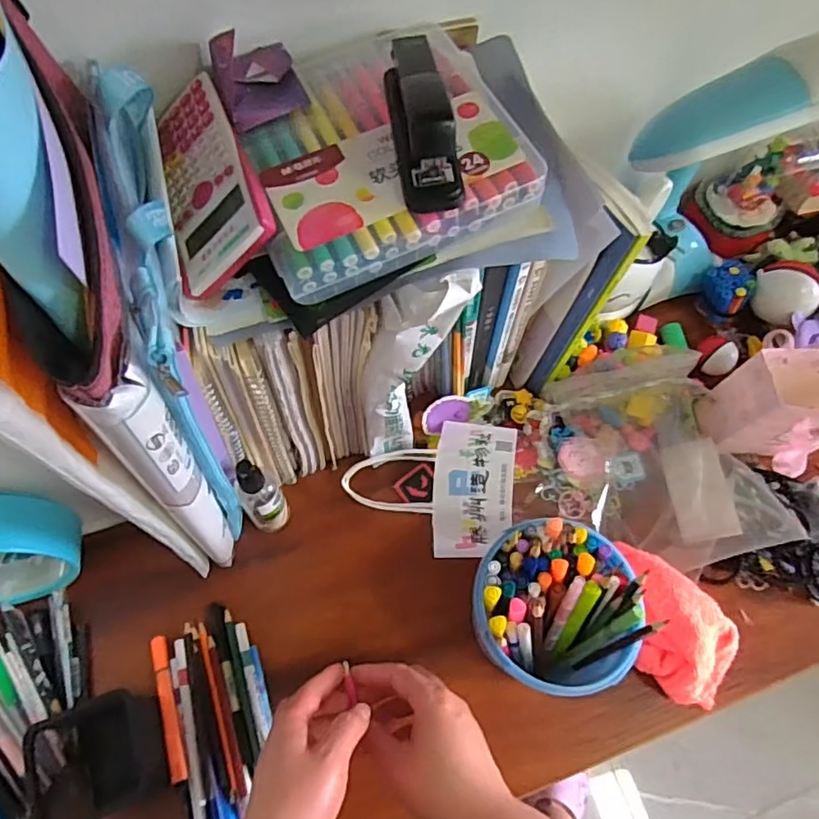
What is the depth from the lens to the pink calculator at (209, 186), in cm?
39.8
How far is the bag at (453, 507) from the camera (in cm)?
59.7
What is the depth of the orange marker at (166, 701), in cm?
50.8
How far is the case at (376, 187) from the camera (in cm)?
40.9
